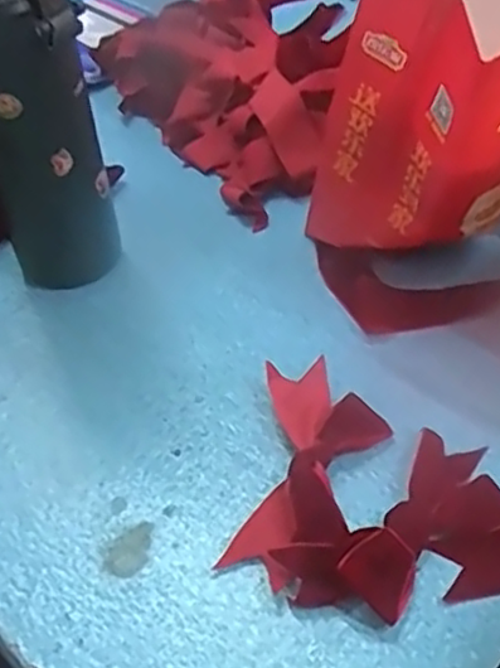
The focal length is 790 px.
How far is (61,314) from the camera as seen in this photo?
2.004 ft

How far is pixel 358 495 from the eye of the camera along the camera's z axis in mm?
457

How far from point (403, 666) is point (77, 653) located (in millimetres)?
166

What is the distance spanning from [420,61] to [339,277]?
0.569ft

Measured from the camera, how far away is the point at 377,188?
0.550m

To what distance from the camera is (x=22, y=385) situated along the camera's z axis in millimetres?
546

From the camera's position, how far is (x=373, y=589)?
39.7cm

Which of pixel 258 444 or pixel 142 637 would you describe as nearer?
pixel 142 637

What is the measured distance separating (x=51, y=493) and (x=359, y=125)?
30.7cm

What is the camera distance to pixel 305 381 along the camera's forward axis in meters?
0.517

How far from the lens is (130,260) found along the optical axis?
25.47 inches

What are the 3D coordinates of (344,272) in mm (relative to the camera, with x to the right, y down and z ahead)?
(71, -45, 595)

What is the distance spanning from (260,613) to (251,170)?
0.417 metres

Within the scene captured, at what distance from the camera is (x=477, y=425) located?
489 millimetres

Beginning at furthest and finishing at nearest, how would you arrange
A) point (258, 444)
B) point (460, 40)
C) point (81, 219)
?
1. point (81, 219)
2. point (258, 444)
3. point (460, 40)

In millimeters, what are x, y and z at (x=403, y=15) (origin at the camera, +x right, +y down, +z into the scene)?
(85, -175, 453)

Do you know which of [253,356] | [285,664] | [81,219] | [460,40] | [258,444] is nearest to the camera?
[285,664]

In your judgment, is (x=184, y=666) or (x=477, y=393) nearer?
(x=184, y=666)

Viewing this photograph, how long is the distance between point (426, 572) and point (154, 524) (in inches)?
6.15

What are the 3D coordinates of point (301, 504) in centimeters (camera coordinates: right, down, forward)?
(2.9, 9.8, 44.0)

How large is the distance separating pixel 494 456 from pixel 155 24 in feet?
2.137

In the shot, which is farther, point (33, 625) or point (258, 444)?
point (258, 444)

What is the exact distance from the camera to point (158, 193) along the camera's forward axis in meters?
0.734
